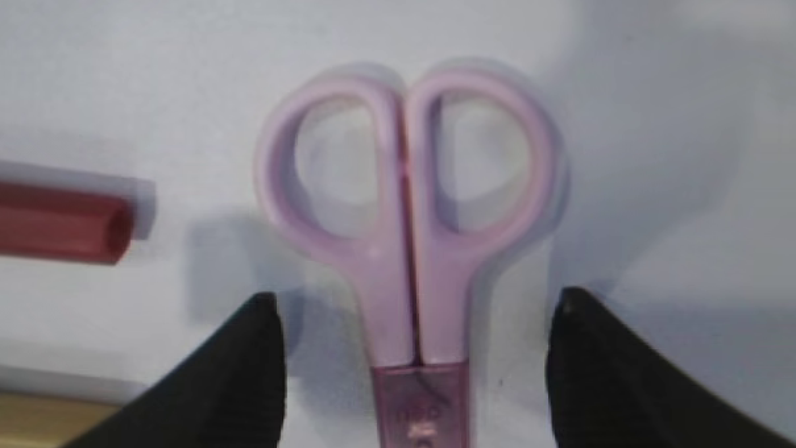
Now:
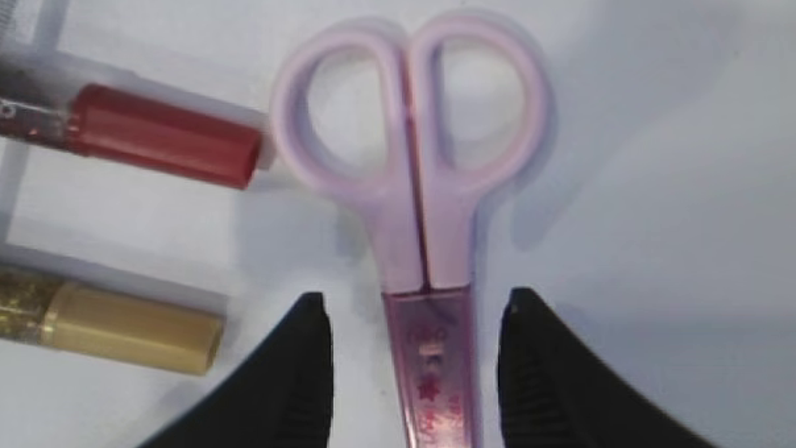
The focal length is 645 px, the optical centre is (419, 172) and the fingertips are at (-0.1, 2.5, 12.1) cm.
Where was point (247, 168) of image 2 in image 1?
[110, 241]
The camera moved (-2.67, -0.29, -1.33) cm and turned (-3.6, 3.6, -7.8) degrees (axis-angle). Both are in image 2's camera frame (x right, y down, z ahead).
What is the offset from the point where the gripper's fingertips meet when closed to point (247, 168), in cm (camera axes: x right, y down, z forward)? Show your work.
Match in image 1: (110, 241)
Lens distortion: small
With the camera's turn undone = (110, 241) rotated by (3.6, -3.6, 7.8) degrees = (56, 155)
Disparity in x = 56 - 247 = -191 px
Pixels from centre = 56 - 419 = -363 px
Depth = (focal length × move right - pixels from centre × move ahead) / disparity = (645 × (-2.67) - (-363) × (-1.33)) / (-191) = (-1722.15 - 482.79) / (-191) = -2204.94 / (-191) = 11.5 cm
Right of the camera = (x - centre x) × depth / focal length = (247 - 419) × 11.5 / 645 = -3.1 cm
Down from the camera = (y - centre y) × depth / focal length = (168 - 172) × 11.5 / 645 = -0.1 cm
From the fingertips = (right, down, depth) - fingertips = (-3.1, -0.1, 11.5) - (-0.1, 2.5, 12.1) = (-3.0, -2.6, -0.6) cm
Between the fingers? no
